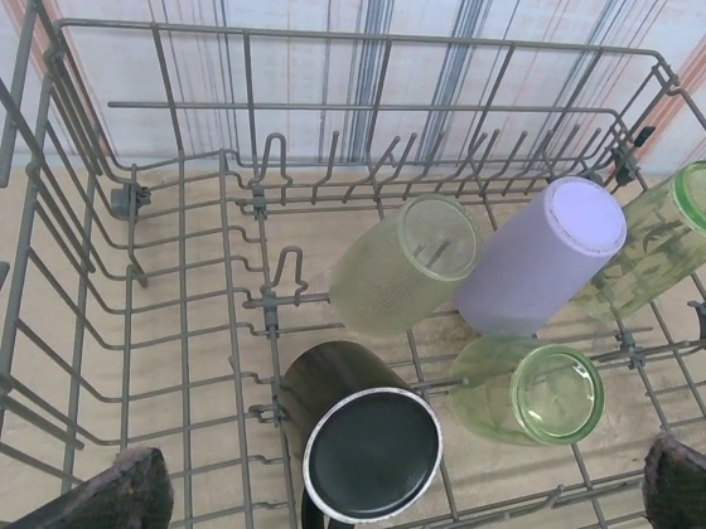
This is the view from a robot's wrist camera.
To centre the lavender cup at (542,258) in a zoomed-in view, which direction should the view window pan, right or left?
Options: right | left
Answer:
right
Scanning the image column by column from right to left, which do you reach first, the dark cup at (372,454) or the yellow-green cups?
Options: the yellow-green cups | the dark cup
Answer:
the yellow-green cups
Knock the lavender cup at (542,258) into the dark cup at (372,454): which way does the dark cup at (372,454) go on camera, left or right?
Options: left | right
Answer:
left
